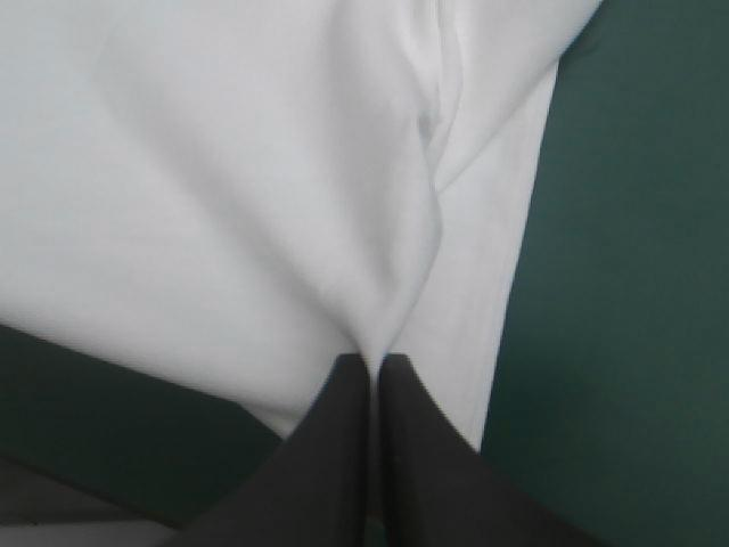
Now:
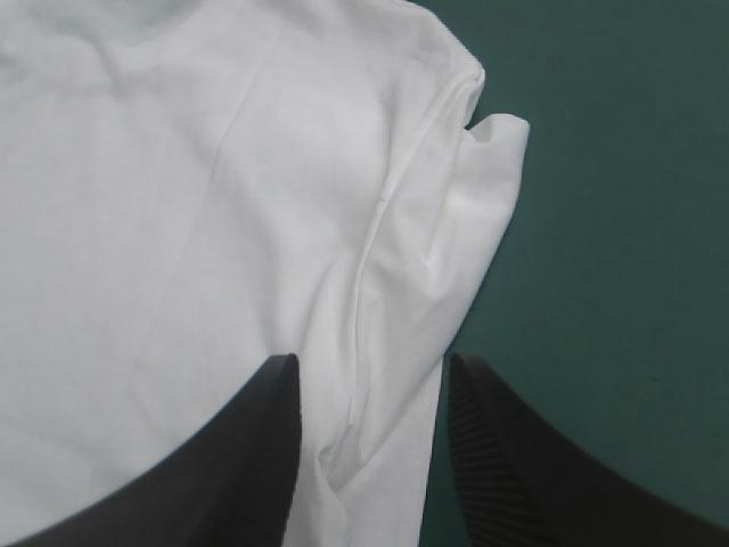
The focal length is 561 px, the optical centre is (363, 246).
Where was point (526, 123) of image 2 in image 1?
out of view
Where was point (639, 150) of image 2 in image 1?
out of view
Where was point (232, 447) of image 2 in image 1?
on the gripper
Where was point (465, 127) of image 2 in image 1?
out of view
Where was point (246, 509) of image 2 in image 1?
on the gripper
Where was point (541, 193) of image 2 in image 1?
out of view
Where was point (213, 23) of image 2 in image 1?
out of view
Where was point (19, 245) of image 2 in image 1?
out of view
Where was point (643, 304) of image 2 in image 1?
out of view
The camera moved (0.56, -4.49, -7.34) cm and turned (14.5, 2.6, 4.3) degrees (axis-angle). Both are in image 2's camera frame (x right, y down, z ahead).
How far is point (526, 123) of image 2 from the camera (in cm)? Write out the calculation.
Match in image 1: out of view, so can't triangulate
Depth: about 30.7 cm
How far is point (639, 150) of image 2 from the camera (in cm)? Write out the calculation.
Match in image 1: out of view, so can't triangulate
Depth: about 29.5 cm
